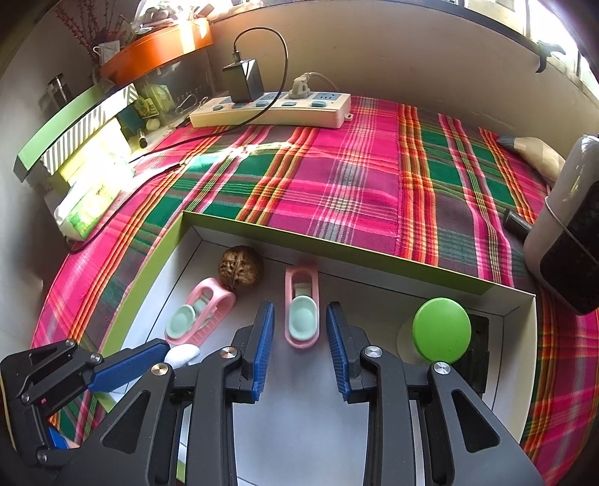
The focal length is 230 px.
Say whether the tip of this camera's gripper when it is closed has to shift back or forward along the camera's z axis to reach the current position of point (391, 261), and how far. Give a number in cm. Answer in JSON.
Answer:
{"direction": "back", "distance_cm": 1.9}

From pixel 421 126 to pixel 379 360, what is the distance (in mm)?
305

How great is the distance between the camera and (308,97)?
0.871ft

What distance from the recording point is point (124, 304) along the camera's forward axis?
112 mm

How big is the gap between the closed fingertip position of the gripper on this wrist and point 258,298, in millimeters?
29

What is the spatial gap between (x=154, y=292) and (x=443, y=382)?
0.167 metres

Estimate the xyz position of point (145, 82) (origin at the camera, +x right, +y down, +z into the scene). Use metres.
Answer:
(-0.301, -0.332, 0.285)

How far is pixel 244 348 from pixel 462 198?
21.2 centimetres

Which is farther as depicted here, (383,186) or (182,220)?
(383,186)

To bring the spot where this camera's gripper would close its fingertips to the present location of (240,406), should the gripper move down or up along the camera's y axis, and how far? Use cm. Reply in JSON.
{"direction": "down", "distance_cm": 5.2}

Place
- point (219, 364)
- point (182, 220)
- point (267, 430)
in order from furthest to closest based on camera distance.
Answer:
point (182, 220) → point (267, 430) → point (219, 364)

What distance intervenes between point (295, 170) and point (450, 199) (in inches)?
5.78

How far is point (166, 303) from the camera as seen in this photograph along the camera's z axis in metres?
0.147

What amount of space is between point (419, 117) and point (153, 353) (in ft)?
1.299

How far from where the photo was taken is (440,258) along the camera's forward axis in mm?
142

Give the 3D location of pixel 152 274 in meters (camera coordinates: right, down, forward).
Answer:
(-0.097, 0.016, 0.131)

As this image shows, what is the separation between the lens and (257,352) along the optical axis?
8.1 centimetres

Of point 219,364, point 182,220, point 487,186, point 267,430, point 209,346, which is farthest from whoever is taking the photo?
point 487,186

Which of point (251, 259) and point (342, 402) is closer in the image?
point (342, 402)

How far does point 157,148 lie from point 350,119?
313mm

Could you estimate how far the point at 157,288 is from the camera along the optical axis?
0.137 m

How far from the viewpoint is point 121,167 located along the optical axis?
0.240 m

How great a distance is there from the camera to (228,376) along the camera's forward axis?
0.069 m

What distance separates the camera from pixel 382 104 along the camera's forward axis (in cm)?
28.9

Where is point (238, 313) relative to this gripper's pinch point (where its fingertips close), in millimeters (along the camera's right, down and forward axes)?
(-38, 3, 8)

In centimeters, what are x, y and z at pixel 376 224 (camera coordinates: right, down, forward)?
(5.8, -1.9, 16.4)

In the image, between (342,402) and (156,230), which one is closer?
(342,402)
